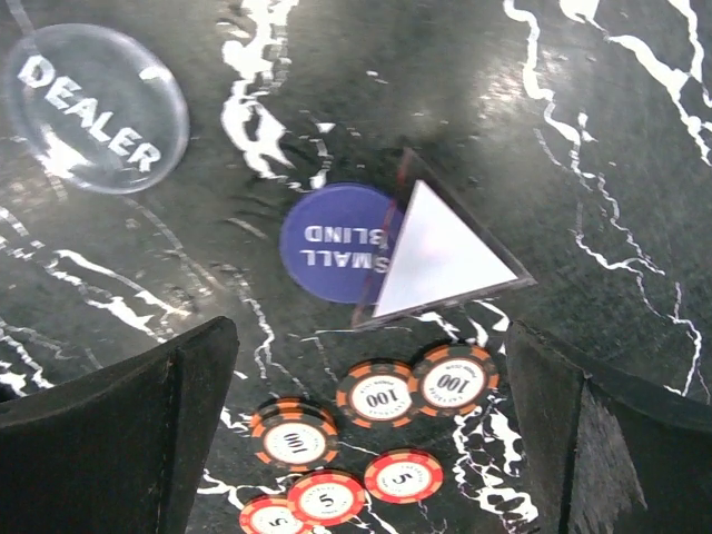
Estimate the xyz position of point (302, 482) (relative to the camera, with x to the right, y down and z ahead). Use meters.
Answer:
(-0.027, 0.107, 0.242)

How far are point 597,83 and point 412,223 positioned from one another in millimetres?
74

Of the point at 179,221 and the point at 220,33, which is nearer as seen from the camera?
the point at 220,33

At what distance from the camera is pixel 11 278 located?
0.616 feet

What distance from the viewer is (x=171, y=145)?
160mm

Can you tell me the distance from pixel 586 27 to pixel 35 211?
19.0 centimetres

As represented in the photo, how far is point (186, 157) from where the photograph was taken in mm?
163

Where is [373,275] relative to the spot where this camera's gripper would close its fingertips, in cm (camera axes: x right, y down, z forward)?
(0.3, -1.6, 2.9)

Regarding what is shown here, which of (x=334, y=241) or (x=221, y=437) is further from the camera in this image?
(x=221, y=437)

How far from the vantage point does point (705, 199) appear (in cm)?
16.6

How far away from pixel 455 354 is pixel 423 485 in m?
0.089

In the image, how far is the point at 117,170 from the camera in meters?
0.164

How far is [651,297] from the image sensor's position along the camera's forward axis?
0.616 feet

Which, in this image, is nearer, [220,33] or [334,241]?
[220,33]

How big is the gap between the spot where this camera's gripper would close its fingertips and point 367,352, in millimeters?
57

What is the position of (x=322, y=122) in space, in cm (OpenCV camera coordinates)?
(-1.1, -4.6, 15.6)

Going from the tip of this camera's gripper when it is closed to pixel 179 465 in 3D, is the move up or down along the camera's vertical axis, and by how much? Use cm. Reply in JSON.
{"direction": "down", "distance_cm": 2.6}

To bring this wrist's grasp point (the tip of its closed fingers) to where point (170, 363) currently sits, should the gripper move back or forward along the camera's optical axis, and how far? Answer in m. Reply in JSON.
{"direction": "back", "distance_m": 0.040}

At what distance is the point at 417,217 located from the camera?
16.7 centimetres

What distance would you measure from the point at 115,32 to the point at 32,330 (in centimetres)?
12.3

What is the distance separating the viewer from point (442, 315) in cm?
19.5

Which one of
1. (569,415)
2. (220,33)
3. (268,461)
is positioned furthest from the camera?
(268,461)

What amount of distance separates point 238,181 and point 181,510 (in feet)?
0.329

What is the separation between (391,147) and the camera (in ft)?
0.522

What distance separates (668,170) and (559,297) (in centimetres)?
6.1

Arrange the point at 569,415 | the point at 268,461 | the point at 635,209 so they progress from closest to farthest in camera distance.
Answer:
the point at 569,415, the point at 635,209, the point at 268,461

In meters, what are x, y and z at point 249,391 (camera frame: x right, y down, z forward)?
(-0.046, 0.054, 0.215)
